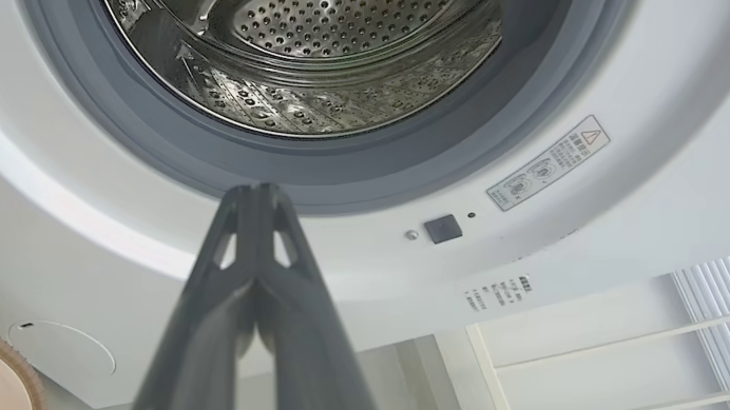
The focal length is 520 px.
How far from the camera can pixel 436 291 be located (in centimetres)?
41.9

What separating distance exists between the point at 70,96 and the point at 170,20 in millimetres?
362

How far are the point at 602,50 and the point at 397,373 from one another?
1.485m

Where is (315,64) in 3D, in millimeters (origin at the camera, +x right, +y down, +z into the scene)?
(-69, -198, 717)

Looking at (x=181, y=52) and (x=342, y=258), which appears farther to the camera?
(x=181, y=52)

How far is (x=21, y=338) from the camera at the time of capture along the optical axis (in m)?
0.467

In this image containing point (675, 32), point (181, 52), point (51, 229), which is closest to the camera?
point (675, 32)

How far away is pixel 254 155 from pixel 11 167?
17.9 cm

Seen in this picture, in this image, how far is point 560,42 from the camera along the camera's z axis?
30.8 centimetres

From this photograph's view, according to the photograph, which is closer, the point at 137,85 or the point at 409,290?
the point at 137,85

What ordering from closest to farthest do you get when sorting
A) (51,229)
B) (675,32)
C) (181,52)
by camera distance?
1. (675,32)
2. (51,229)
3. (181,52)

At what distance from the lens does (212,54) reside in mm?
672

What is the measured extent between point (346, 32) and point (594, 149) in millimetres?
426

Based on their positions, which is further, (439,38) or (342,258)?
(439,38)

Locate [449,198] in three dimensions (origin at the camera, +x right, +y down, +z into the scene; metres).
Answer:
(0.058, -0.005, 0.385)

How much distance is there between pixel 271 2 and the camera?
0.656 m

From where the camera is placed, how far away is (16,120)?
32.1cm

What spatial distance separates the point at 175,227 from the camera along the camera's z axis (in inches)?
15.49

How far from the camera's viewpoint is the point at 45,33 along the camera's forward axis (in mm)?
283

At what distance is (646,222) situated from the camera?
14.80 inches

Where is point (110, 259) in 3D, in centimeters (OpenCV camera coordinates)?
(-20.2, 4.5, 38.8)

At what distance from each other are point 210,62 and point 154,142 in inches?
14.31

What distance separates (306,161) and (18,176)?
214 millimetres
